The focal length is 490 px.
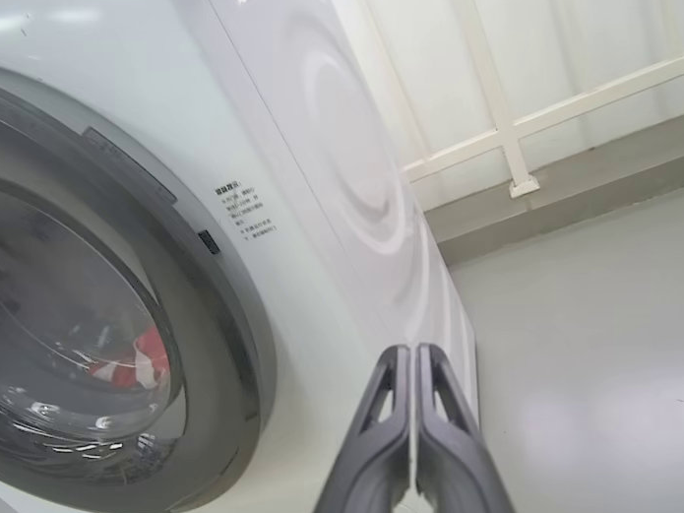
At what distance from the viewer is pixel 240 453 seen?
0.451 meters

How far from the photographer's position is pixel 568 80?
109.4 centimetres

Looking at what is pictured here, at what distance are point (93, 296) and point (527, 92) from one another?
3.319ft

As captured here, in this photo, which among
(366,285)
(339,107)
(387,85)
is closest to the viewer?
(366,285)

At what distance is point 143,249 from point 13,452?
0.363 metres

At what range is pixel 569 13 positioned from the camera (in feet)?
3.361

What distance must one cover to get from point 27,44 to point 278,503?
19.72 inches

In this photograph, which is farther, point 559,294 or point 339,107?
point 559,294

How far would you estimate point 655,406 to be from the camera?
0.587 meters

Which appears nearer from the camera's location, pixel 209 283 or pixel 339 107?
pixel 209 283

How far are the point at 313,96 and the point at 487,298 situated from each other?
2.198 ft

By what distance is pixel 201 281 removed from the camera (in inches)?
14.74

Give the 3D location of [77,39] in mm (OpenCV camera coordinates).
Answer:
(-181, -148, 354)

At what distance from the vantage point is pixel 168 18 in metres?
0.335

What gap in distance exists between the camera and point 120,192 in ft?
1.153

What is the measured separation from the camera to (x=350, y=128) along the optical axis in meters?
0.572

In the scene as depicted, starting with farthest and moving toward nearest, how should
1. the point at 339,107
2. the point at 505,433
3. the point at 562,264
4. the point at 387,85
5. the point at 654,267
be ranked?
the point at 387,85, the point at 562,264, the point at 654,267, the point at 505,433, the point at 339,107

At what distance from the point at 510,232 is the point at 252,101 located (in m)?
0.891

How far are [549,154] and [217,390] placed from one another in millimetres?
1107

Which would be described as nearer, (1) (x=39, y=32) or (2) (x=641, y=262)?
(1) (x=39, y=32)

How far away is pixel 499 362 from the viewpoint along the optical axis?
82.1 centimetres

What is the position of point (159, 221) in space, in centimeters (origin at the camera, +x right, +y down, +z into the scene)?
(-12.6, -2.4, 35.5)

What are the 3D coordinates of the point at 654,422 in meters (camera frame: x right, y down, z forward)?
(0.404, 0.216, 0.568)
